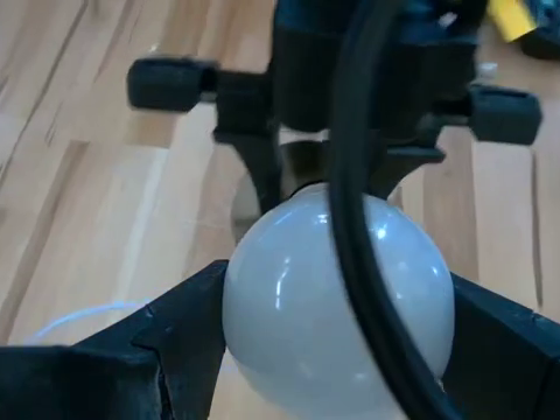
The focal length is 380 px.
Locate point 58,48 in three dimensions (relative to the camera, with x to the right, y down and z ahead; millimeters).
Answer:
(-215, -157, 365)

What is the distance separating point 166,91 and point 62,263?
7.56 inches

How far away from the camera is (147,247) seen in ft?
0.956

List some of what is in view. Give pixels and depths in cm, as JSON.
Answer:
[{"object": "lightbulb", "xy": [335, 306], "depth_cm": 7.8}]

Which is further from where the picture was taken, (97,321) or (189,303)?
(97,321)

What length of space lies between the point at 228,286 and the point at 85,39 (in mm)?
381

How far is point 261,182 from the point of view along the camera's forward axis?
192mm

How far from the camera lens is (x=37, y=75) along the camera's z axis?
1.153 ft

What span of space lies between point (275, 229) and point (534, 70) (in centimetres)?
41.0

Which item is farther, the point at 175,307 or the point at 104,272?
the point at 104,272

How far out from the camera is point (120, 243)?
292 millimetres

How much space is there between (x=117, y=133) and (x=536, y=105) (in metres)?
0.304

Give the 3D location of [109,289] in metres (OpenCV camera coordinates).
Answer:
(-0.127, 0.059, 0.278)

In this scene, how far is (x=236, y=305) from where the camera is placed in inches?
3.37

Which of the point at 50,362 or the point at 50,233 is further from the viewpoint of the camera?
the point at 50,233

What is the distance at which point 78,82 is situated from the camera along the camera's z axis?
350mm

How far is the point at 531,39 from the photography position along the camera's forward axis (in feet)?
1.199

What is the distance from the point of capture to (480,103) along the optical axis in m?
0.162
